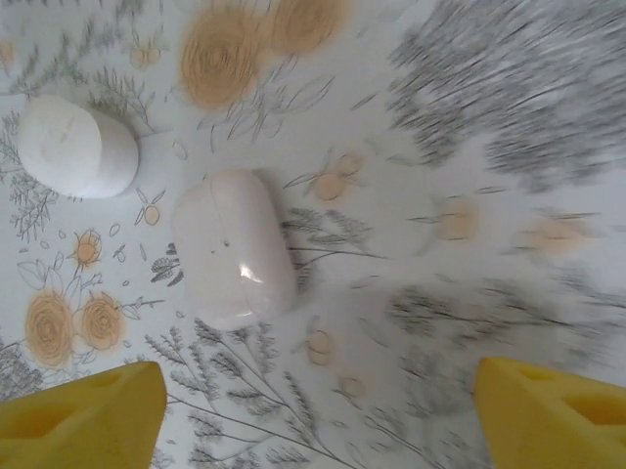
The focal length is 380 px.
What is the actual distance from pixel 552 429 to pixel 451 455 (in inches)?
3.03

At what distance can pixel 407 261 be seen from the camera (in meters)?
0.135

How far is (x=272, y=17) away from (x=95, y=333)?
0.175 meters

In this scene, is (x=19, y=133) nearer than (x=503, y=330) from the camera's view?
No

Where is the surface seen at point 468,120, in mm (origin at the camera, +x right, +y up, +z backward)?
(51, 38, -127)

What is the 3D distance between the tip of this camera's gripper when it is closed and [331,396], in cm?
6.0

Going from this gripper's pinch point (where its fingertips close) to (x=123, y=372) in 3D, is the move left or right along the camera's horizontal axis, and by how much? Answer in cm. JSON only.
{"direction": "left", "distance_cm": 4.4}

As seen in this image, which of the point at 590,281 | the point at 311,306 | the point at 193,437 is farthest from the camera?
the point at 193,437

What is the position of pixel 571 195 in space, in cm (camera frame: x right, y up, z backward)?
(7.9, 1.2, -11.6)

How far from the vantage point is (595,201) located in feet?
0.374

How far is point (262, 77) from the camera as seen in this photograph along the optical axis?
15.7cm

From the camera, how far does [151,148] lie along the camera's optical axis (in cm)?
18.1

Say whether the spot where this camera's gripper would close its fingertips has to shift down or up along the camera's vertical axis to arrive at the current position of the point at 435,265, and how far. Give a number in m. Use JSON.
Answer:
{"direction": "up", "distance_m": 0.025}

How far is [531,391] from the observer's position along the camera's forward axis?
0.072 metres

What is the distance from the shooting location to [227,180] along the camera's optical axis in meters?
0.141

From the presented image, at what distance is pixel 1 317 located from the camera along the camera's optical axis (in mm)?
226

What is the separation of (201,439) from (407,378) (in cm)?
9.9

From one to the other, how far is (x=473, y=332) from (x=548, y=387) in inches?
2.13

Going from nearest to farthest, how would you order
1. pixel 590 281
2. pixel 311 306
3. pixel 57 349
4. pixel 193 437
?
1. pixel 590 281
2. pixel 311 306
3. pixel 193 437
4. pixel 57 349

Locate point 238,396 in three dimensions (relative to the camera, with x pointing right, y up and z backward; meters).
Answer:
(-0.033, -0.069, -0.163)

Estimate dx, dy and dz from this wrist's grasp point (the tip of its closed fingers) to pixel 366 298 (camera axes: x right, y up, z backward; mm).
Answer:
(17, 12, -48)

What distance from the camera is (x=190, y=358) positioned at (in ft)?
0.565

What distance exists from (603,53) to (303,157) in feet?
0.331

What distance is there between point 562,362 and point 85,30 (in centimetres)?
25.8

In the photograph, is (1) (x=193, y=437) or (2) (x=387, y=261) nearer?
(2) (x=387, y=261)

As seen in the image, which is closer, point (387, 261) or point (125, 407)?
point (125, 407)

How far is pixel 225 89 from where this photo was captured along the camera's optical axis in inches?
6.47
